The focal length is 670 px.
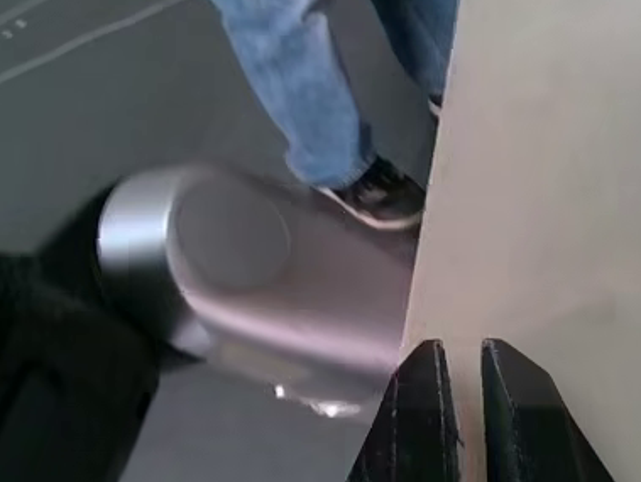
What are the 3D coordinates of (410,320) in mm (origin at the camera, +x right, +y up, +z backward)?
(17, -15, -126)

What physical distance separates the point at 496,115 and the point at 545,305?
0.055 m

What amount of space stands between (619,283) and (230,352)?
22.1 centimetres

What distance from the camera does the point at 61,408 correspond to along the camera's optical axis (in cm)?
21.3

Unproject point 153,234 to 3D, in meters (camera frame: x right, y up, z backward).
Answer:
(-0.067, 0.002, -0.277)

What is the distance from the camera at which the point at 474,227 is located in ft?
0.432

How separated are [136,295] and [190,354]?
0.129ft

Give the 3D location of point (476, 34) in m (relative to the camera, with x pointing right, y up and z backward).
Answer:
(0.040, 0.053, -0.169)

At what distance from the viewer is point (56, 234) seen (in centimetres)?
27.5

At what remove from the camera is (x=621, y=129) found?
0.130 m

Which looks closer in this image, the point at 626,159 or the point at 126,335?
the point at 626,159

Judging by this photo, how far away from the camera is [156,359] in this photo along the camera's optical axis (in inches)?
11.06

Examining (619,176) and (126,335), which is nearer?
(619,176)

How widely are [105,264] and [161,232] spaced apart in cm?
2.7

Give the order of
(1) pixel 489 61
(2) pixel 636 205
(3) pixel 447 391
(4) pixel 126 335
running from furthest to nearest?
(4) pixel 126 335
(1) pixel 489 61
(2) pixel 636 205
(3) pixel 447 391

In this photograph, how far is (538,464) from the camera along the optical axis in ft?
0.227

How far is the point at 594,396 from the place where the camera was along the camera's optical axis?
10.0 centimetres

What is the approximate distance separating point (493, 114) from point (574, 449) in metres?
0.095

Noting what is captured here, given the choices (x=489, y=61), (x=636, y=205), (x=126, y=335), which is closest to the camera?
(x=636, y=205)

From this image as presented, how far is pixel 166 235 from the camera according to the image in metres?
0.275

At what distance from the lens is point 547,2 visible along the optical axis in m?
0.167

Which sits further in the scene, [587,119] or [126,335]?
[126,335]

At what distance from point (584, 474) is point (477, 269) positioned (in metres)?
0.058
